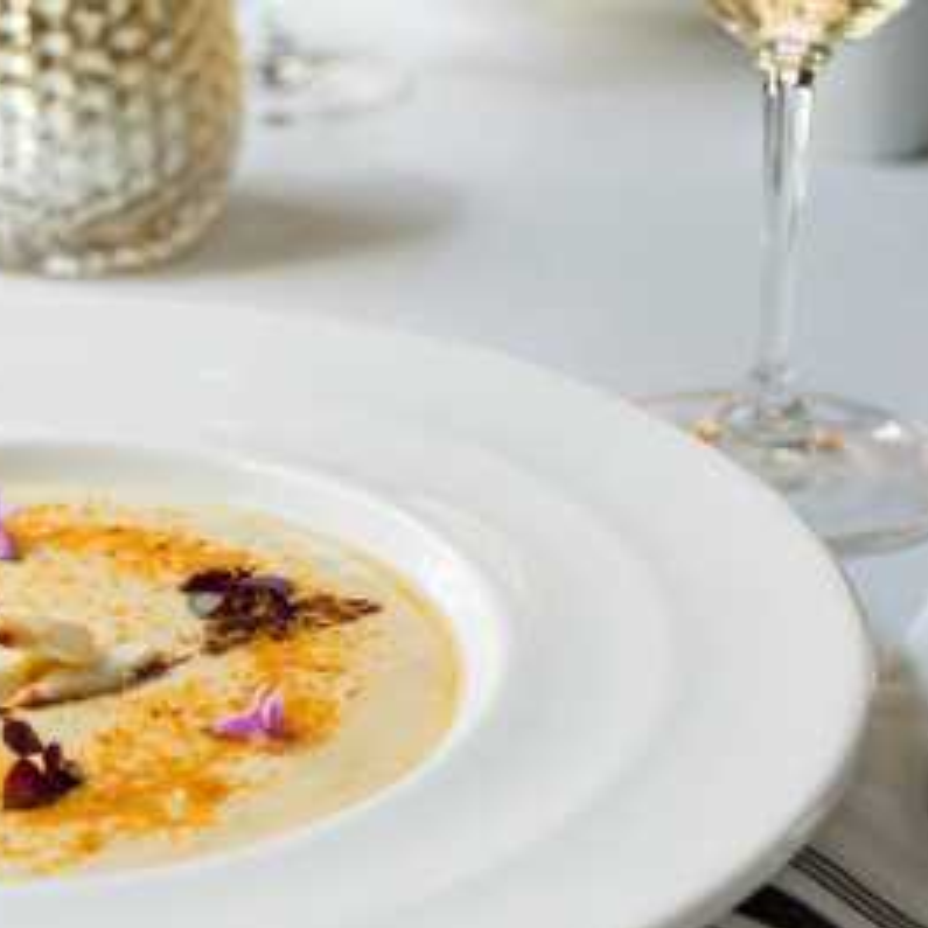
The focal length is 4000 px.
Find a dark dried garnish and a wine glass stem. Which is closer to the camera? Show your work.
Dark dried garnish: at (260, 607), depth ≈ 71.8 cm
Wine glass stem: at (779, 264), depth ≈ 84.1 cm
Depths: 71.8 < 84.1
Answer: dark dried garnish
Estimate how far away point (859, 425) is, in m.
0.86
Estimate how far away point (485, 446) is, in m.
0.75
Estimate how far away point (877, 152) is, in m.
1.01
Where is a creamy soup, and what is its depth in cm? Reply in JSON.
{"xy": [8, 688], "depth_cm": 68.0}
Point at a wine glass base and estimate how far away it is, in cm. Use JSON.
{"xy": [838, 467], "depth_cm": 84.3}
